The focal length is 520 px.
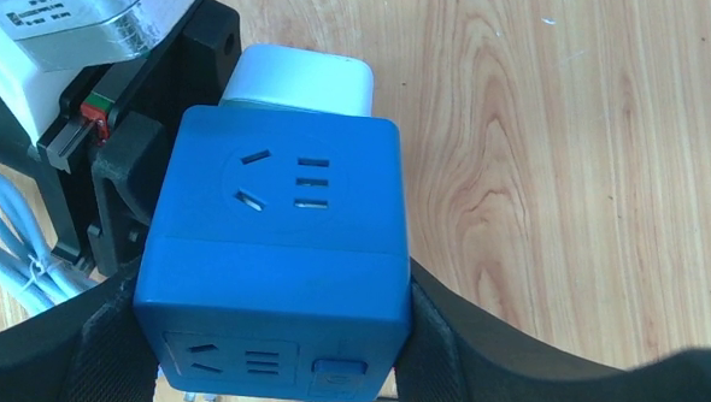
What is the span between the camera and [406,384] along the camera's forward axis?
0.117m

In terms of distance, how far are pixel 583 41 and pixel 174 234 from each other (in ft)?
0.835

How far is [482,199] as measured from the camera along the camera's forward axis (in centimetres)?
29.7

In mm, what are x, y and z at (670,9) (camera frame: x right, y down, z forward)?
(161, -99, 282)

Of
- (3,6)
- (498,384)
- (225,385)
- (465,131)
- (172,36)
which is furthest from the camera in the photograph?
(465,131)

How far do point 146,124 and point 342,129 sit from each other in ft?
0.185

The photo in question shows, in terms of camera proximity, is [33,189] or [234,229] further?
[33,189]

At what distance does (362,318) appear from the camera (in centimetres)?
10.8

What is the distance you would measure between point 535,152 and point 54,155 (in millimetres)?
240

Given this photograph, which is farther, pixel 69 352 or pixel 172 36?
pixel 172 36

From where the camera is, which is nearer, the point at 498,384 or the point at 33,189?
the point at 498,384

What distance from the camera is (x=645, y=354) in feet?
0.994

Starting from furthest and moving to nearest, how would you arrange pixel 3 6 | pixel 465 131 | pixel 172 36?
pixel 465 131, pixel 172 36, pixel 3 6

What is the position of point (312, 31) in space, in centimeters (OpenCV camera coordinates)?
(-2.5, -9.6, 29.1)

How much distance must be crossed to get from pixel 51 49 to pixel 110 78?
37 millimetres

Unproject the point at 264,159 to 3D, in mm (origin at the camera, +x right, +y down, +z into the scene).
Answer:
(-22, -10, 124)

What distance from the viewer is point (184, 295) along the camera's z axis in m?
0.104

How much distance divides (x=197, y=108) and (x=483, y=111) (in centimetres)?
19.9

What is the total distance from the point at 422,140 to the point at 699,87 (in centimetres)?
14.3

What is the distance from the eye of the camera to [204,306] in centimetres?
10.4

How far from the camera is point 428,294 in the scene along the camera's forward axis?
0.355ft

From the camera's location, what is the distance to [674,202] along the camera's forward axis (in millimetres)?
293

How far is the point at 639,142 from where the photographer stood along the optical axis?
290 mm
